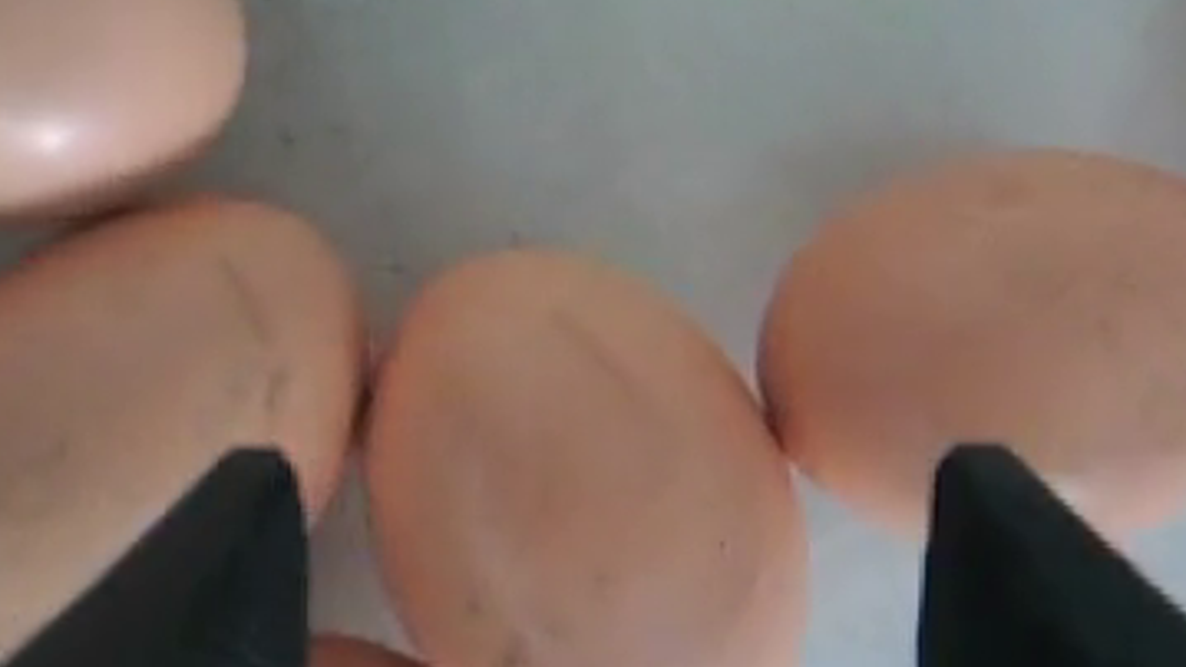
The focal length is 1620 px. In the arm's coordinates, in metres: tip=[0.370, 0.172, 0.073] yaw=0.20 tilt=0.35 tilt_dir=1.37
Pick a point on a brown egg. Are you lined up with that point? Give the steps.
Brown egg: pixel (576, 566)
Going straight down, the gripper lands at: (566, 445)
Error right in the picture ≈ 0.001 m
Error up in the picture ≈ -0.011 m
Picture right, in the arm's axes = (cos(yaw), sin(yaw)) = (cos(0.20), sin(0.20)) = (0.980, 0.199)
Picture up, in the arm's axes = (-sin(yaw), cos(yaw)) = (-0.199, 0.980)
Move = error right × picture right + error up × picture up = 0.001 × (0.980, 0.199) + (-0.011) × (-0.199, 0.980) = (0.003, -0.011) m
Goal = tip + move = (0.370, 0.172) + (0.003, -0.011) = (0.373, 0.161) m
Distance to move = √(0.003² + (-0.011)²) = 0.011 m
Lined up (within 0.02 m)? 0.011 < 0.02, so yes
